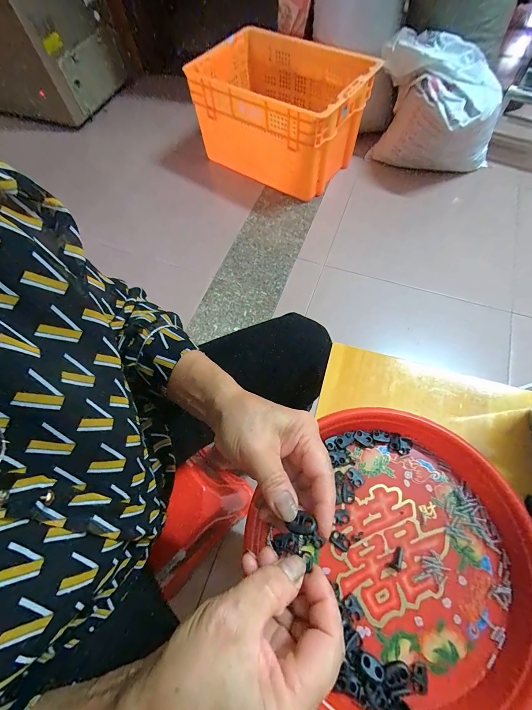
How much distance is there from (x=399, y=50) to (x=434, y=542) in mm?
1501

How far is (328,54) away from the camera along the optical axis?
1066mm

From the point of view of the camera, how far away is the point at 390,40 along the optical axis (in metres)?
1.032

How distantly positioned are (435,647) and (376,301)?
118.4 cm

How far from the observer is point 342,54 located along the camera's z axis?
103.5 centimetres

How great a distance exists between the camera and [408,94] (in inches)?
44.63

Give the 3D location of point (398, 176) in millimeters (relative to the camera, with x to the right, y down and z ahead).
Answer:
(623, -839, 1397)

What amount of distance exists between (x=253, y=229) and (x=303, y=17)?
76.8 cm

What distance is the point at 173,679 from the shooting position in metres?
0.141

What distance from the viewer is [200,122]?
1190 millimetres

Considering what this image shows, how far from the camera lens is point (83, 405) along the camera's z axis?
0.203 metres

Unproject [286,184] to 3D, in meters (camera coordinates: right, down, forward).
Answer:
(0.084, -0.686, 1.193)

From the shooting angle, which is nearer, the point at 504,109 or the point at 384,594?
the point at 384,594

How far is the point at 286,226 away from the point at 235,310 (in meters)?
0.419

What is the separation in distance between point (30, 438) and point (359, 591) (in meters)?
0.281

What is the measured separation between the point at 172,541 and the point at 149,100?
6.258 ft

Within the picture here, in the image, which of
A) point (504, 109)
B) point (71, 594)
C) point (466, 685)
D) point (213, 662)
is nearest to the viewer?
point (213, 662)

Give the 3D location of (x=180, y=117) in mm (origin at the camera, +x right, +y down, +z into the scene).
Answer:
(-424, -1175, 1467)

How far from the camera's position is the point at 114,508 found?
0.740ft

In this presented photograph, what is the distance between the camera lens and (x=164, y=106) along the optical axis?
146.9cm

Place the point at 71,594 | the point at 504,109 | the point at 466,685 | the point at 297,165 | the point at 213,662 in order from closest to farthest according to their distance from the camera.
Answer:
the point at 213,662, the point at 71,594, the point at 466,685, the point at 297,165, the point at 504,109

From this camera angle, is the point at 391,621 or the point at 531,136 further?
the point at 531,136

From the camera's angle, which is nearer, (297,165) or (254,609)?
(254,609)
